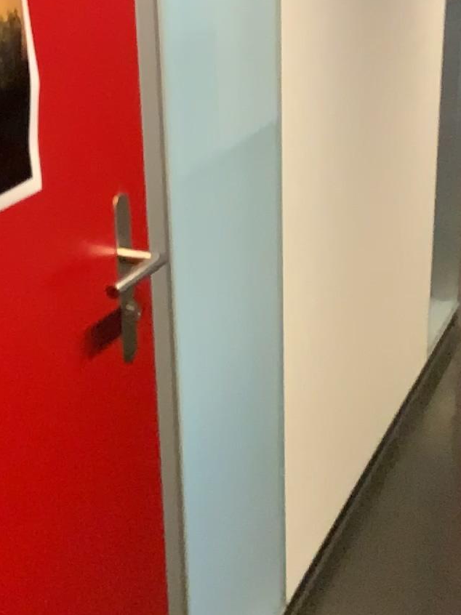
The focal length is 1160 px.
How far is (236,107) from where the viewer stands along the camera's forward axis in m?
1.89

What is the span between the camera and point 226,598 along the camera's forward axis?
211cm

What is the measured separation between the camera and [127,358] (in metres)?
1.59

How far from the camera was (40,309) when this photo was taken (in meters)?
1.33

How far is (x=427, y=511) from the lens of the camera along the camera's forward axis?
2.87m

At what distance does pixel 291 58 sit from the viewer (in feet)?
6.86

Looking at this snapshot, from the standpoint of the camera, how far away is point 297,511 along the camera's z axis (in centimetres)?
244

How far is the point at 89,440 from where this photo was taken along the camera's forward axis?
1.51 metres
